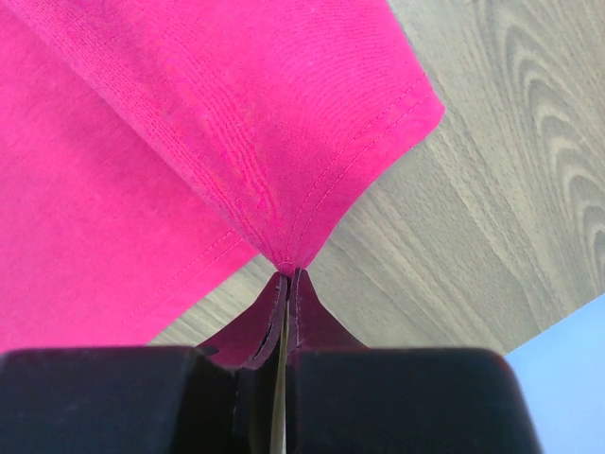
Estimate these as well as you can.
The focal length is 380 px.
hand lined up w/ the magenta fabric at [183, 137] to within 31mm? (yes/no)
No.

